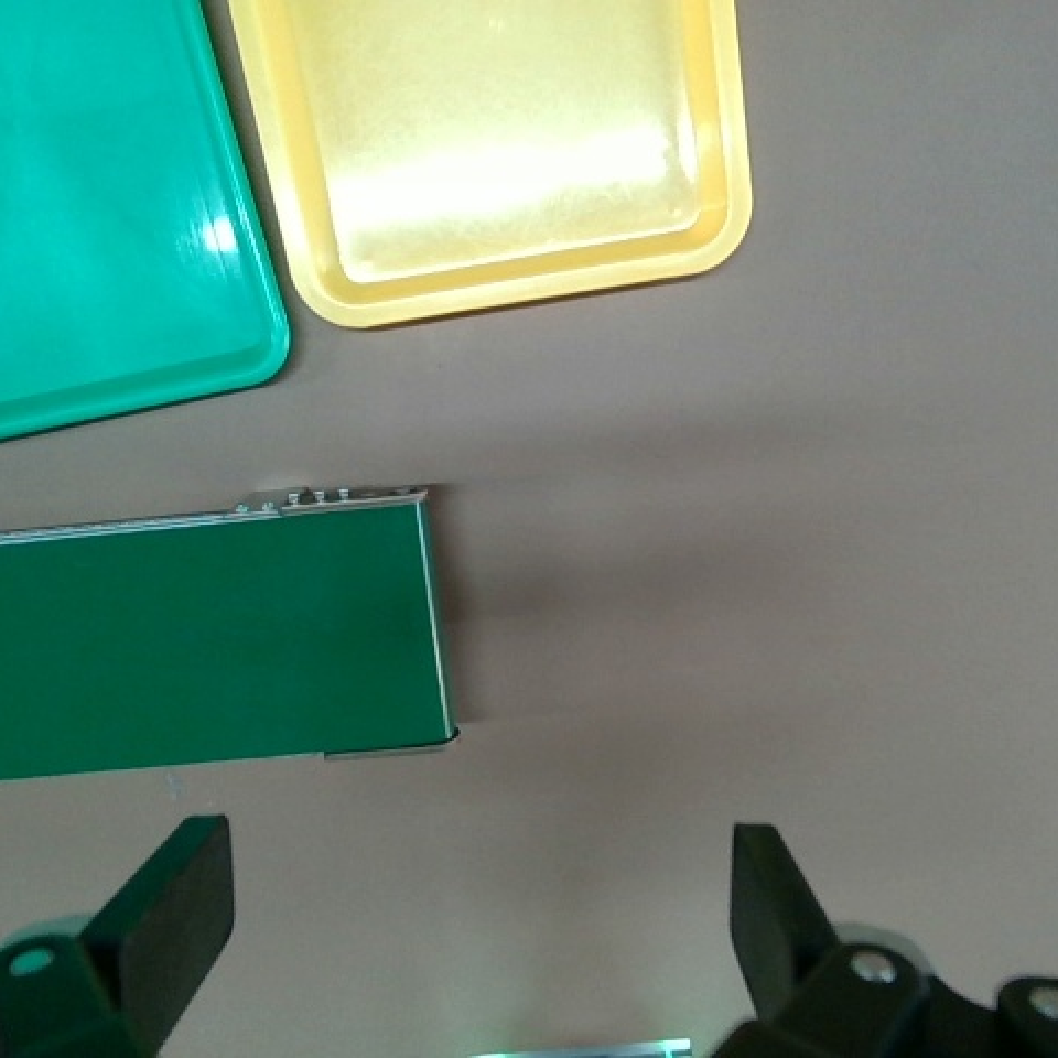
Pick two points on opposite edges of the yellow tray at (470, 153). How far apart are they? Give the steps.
Actual size ≈ 26.8 cm
Edges: (267, 163), (748, 163)
Size in the image = 748 − 267 = 481 px
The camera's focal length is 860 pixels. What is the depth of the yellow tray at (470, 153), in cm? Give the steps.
Depth = focal length × actual size / size in the image = 860 × 26.8 / 481 = 47.9 cm
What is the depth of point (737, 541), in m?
0.559
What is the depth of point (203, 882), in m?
0.137
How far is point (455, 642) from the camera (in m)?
0.576
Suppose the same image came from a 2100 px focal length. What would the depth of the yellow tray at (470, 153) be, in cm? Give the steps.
Depth = focal length × actual size / size in the image = 2100 × 26.8 / 481 = 117.0 cm
